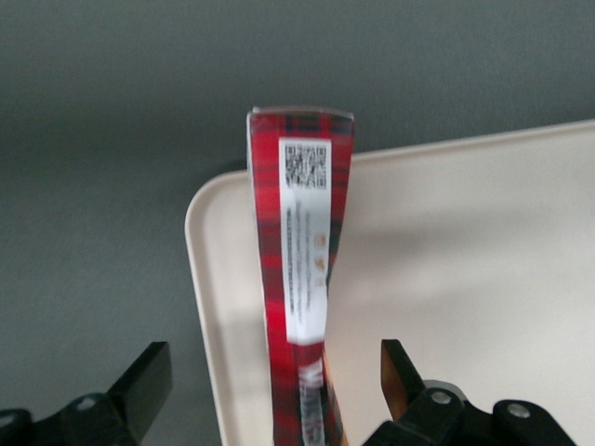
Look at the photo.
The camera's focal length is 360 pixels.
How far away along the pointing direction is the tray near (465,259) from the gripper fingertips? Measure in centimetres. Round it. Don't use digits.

Ten centimetres.

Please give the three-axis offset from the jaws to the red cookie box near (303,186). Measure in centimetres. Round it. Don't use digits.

Right: one centimetre; up: seven centimetres; back: three centimetres.

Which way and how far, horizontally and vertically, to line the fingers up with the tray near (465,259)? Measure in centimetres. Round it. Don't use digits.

Right: thirteen centimetres; up: one centimetre.

